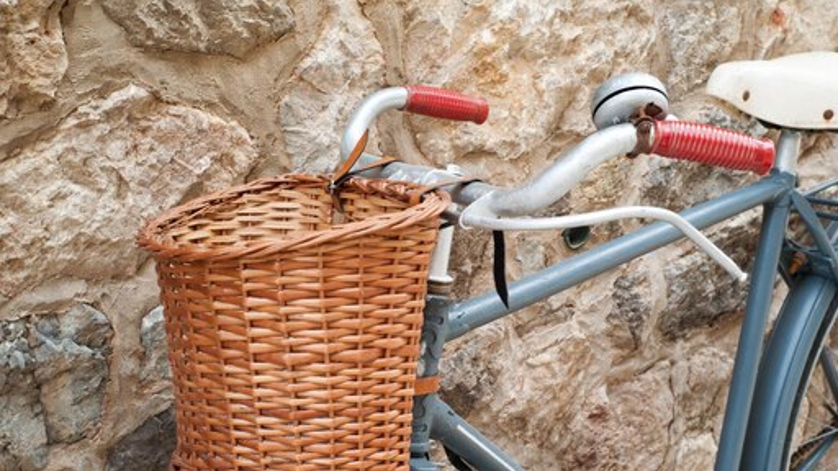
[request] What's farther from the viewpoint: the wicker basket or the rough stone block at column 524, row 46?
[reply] I think the rough stone block.
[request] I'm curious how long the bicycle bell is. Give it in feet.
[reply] I'd say 0.2ft.
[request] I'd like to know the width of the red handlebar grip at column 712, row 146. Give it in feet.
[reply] Something like 0.1ft.
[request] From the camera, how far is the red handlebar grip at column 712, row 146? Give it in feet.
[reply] I'd say 4.5ft.
